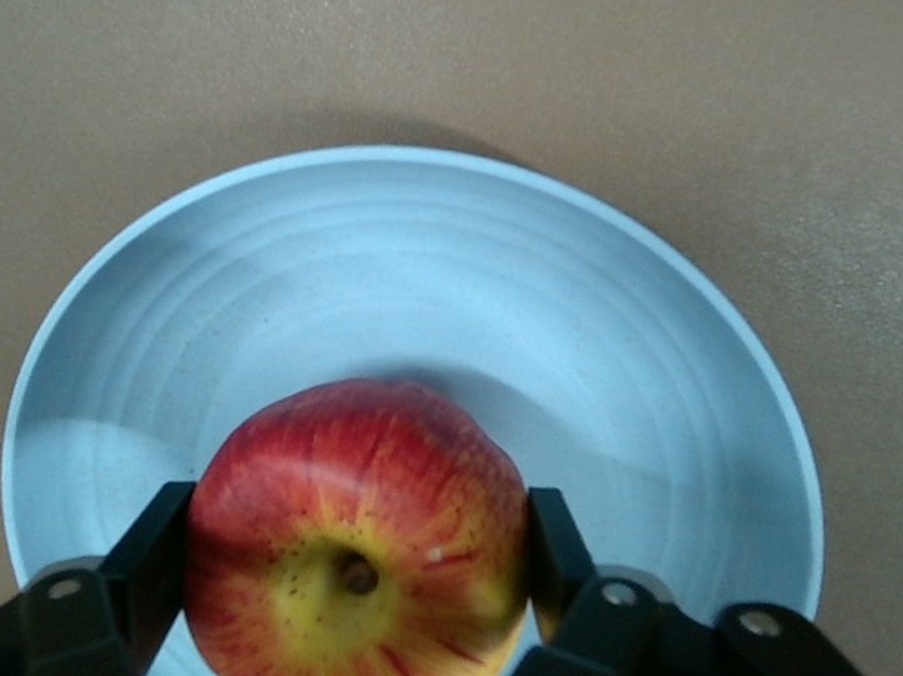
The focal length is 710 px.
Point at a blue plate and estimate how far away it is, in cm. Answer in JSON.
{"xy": [463, 274], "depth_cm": 17.1}
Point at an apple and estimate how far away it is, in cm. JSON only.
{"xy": [358, 511], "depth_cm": 12.6}
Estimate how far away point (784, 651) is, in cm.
9.6
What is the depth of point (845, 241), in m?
0.17
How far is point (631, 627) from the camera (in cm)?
10.2
